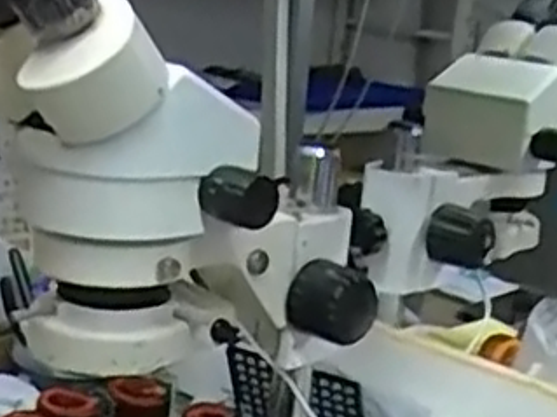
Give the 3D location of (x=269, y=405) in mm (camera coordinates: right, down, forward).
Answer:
(-6, 148, 778)

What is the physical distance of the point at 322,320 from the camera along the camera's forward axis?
2.189 feet

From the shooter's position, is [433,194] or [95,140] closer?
[95,140]

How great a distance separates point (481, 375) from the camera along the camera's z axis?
0.76 meters

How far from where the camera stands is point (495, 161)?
3.086ft

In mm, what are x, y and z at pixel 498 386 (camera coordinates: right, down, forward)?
(162, 131, 753)

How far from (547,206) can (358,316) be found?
2.01 m

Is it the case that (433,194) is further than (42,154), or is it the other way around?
(433,194)

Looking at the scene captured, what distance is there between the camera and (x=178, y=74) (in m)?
0.55

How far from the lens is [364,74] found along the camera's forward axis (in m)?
2.61

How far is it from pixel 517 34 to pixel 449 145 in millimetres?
132

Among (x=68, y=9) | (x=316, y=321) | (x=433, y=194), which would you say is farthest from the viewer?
(x=433, y=194)

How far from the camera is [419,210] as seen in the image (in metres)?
0.85

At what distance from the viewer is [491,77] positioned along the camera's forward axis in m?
0.94

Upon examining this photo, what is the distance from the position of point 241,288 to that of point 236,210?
0.19 metres

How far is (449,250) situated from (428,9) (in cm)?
173.8

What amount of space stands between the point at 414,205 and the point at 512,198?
14.6cm

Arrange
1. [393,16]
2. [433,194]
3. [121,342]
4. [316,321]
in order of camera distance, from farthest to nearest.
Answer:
[393,16] → [433,194] → [316,321] → [121,342]

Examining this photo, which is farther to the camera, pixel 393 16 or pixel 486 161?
pixel 393 16

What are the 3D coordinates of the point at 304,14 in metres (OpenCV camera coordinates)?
(0.030, -0.219, 1.171)

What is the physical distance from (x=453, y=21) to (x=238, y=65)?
0.66 m

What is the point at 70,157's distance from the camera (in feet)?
1.83

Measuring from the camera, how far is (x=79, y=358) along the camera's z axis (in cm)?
60.4
